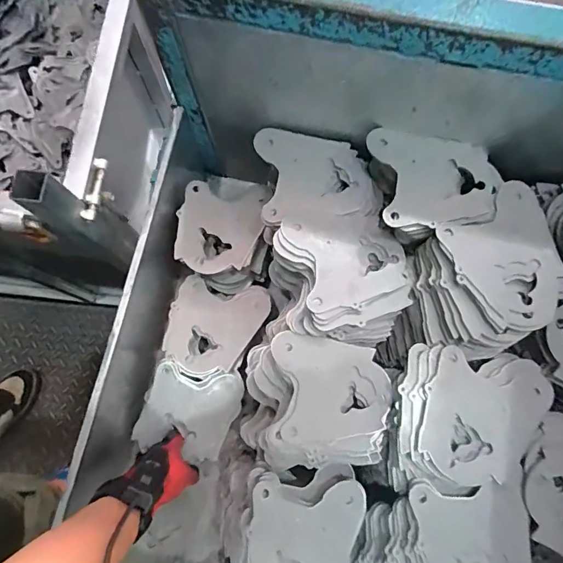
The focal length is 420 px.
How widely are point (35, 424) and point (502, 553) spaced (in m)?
1.001

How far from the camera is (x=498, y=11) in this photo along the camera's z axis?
403 mm

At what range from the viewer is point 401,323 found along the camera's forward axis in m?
0.575

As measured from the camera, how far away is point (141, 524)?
0.452 meters

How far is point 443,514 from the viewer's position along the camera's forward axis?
0.464 m

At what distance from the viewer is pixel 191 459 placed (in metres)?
0.606

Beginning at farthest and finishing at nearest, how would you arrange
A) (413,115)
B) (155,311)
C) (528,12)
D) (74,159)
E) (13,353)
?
1. (13,353)
2. (155,311)
3. (74,159)
4. (413,115)
5. (528,12)

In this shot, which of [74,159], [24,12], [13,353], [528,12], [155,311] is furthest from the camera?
[24,12]

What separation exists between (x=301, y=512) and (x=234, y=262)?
33.2 centimetres

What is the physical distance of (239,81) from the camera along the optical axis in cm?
54.3

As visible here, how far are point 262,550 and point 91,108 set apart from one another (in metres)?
0.613

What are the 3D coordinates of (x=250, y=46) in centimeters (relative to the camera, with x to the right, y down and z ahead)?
(-3.5, -26.3, 46.6)

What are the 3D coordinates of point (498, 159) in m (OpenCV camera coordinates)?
(0.323, -0.182, 0.620)

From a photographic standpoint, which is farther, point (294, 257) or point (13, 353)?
point (13, 353)

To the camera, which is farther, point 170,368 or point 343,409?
point 170,368

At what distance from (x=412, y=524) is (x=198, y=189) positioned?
51.4cm

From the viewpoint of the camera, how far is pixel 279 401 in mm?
537

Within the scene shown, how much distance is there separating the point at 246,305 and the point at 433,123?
1.185 feet

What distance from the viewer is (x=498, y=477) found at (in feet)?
1.566

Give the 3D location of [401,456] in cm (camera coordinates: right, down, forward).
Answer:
(13.9, 20.3, 48.4)

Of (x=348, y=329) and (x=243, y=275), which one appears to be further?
(x=243, y=275)

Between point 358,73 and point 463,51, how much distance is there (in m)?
0.107

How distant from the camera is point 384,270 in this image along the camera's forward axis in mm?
531
